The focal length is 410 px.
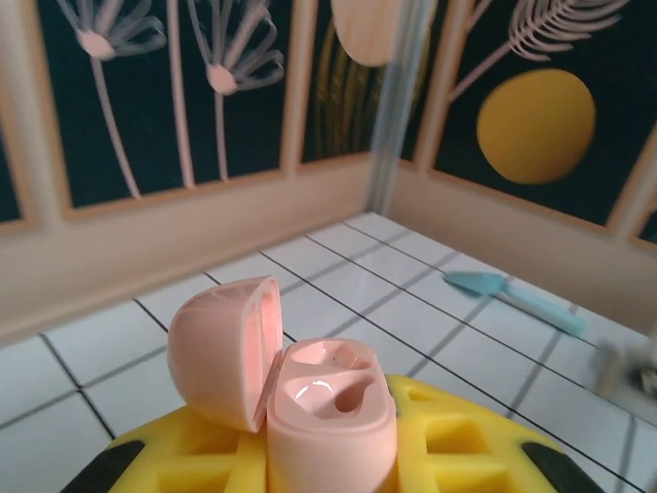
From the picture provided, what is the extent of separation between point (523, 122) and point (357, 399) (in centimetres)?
70.6

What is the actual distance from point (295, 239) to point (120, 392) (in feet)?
1.227

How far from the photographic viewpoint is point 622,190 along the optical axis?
0.597 meters

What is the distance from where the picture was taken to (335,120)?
0.704 m

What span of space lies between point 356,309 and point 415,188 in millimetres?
381

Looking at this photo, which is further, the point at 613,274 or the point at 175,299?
the point at 613,274

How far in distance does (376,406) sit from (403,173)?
80.3 centimetres

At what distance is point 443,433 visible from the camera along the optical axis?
0.073 m

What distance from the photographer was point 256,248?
0.652 meters

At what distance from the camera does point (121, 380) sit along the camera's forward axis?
385mm

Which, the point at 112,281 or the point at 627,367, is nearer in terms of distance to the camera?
the point at 627,367

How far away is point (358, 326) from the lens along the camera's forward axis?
50.8 centimetres

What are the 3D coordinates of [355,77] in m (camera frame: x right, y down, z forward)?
(0.050, -0.295, 0.698)

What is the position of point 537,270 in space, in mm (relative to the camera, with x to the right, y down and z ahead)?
(369, 38, 707)

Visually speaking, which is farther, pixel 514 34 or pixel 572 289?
pixel 572 289

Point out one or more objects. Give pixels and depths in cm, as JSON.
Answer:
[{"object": "pale pink charging case", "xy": [330, 411], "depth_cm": 7.4}]

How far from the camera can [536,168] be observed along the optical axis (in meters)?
0.668

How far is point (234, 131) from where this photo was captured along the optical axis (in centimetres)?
55.5
